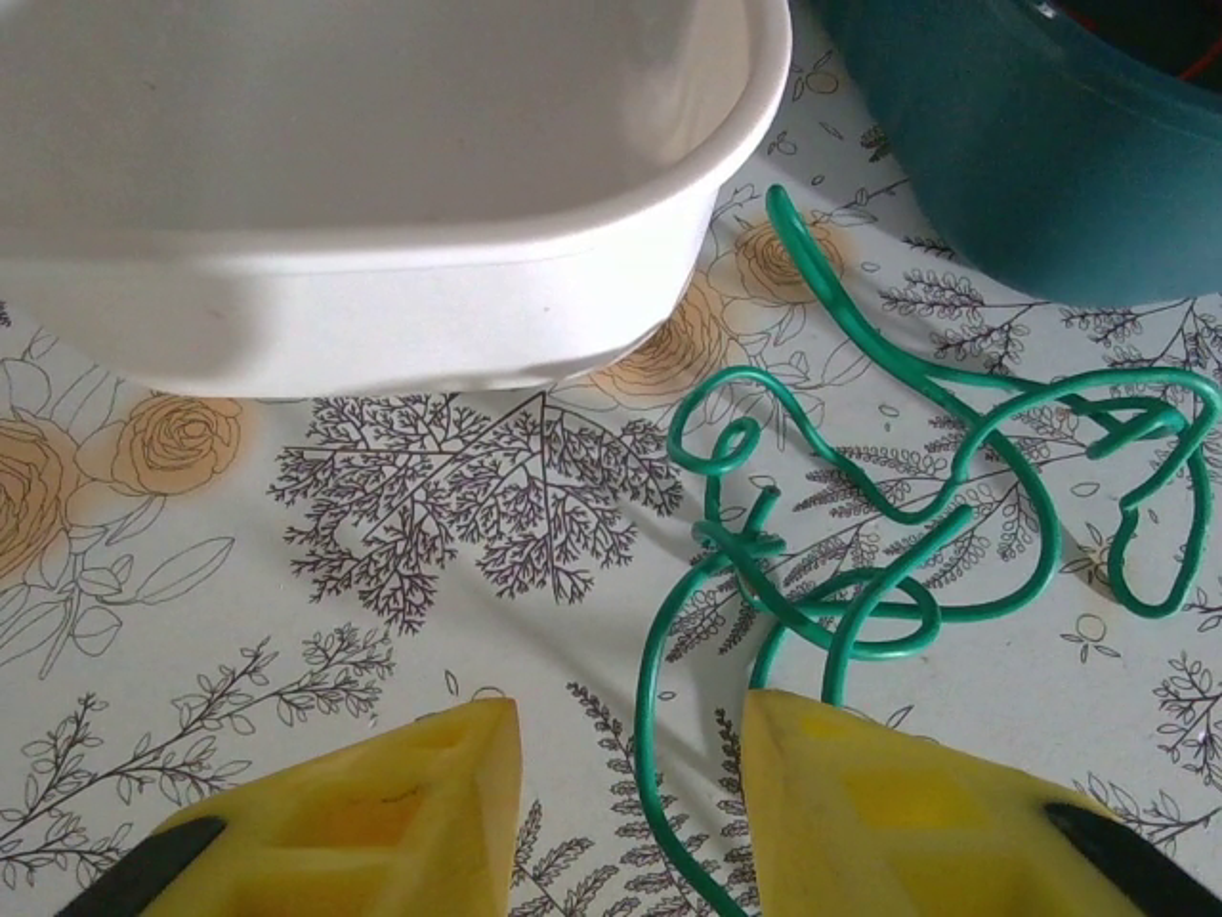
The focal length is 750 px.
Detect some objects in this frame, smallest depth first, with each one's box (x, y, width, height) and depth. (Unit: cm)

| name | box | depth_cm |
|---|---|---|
| teal plastic bucket | [813, 0, 409, 308] | 13.7 |
| green wire | [634, 185, 588, 732] | 14.7 |
| white plastic tub | [0, 0, 790, 397] | 18.5 |

